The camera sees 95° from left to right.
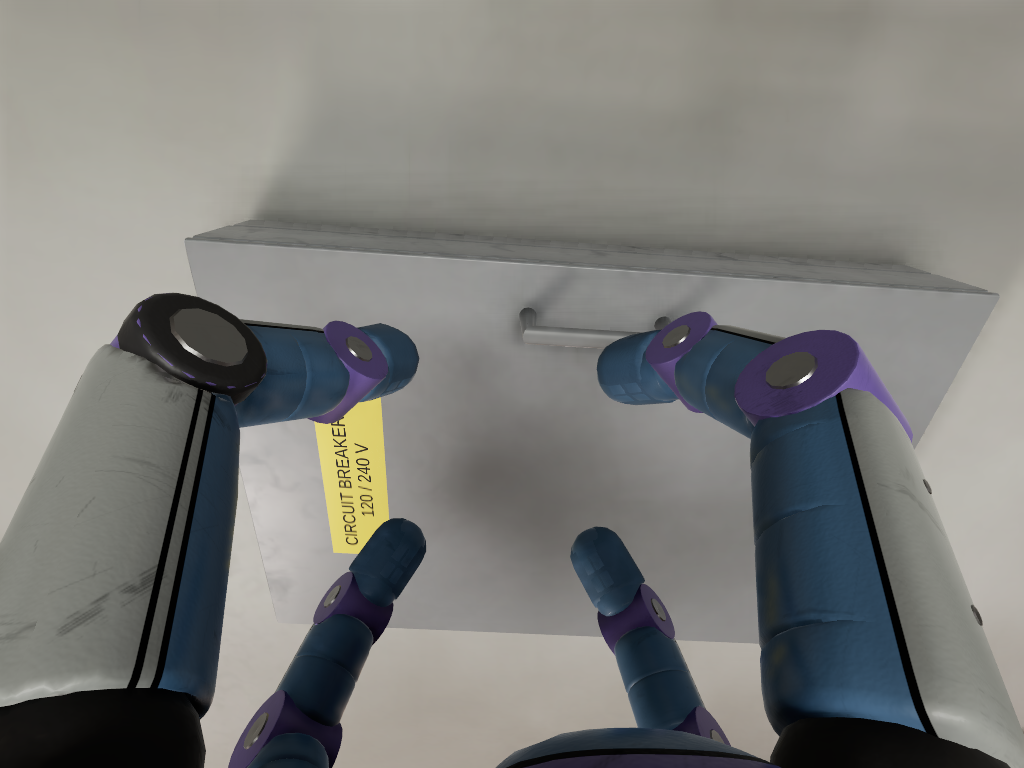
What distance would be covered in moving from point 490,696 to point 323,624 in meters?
0.605

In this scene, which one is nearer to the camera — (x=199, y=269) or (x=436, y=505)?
(x=199, y=269)

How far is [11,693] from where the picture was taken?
4.1 cm

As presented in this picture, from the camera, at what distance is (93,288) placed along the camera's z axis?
0.383 m

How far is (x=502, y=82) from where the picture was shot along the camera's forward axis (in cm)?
31.8

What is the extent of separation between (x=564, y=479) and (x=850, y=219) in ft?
0.976

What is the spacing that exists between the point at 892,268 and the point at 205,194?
0.522m

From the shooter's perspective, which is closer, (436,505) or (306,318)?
(306,318)

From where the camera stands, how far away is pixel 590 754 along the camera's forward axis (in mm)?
30

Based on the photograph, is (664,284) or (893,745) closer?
(893,745)

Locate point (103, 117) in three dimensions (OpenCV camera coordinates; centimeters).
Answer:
(-28.6, -18.7, 32.7)

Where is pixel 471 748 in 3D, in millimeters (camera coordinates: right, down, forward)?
(-61, 551, 708)

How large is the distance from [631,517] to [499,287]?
221 millimetres

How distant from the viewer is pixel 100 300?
38.8 centimetres

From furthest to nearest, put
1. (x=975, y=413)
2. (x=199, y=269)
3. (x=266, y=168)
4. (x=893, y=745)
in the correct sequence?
(x=975, y=413) > (x=266, y=168) > (x=199, y=269) > (x=893, y=745)

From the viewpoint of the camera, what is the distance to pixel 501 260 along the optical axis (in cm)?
29.2

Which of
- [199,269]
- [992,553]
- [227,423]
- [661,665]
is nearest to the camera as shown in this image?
[227,423]

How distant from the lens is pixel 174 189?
0.349 meters

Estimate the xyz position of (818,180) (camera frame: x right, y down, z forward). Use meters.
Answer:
(0.227, -0.151, 0.346)

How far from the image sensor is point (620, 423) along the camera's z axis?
1.134ft

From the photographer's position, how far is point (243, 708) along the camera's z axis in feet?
2.161

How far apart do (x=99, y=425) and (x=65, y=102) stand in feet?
1.366

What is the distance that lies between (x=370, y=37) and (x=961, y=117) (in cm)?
41.1
